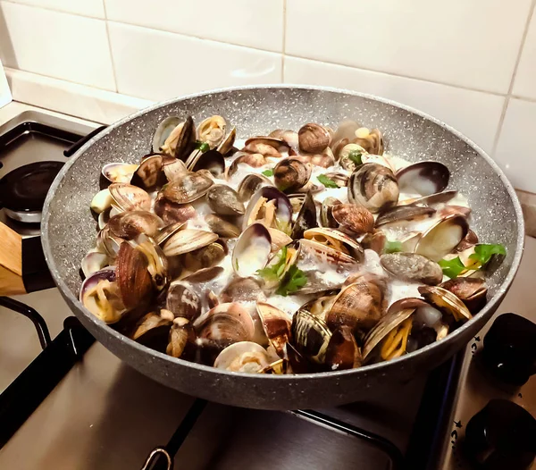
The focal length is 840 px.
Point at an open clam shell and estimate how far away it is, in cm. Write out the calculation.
Position in the image: (252, 250)
Edge pixels: (240, 276), (262, 224)
Apparent size = sqrt((262 - 240)^2 + (276 - 224)^2) = 56 px
Real size: about 3.3 cm
Depth = focal length * real size / apparent size = 840 * 3.3 / 56 = 49.5 cm
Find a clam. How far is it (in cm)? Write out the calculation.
Position in the image: (133, 276)
Edge pixels: (127, 243), (138, 306)
Apparent size = sqrt((138 - 127)^2 + (306 - 243)^2) = 64 px
Real size: about 3.5 cm
Depth = focal length * real size / apparent size = 840 * 3.5 / 64 = 45.9 cm
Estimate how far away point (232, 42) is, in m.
0.637
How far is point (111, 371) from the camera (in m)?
0.509
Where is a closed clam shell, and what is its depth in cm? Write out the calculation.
Position in the image: (413, 268)
Edge pixels: (380, 258), (442, 276)
Apparent size = sqrt((442 - 380)^2 + (276 - 258)^2) = 65 px
Real size: about 3.8 cm
Depth = focal length * real size / apparent size = 840 * 3.8 / 65 = 49.1 cm
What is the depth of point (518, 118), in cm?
56.7
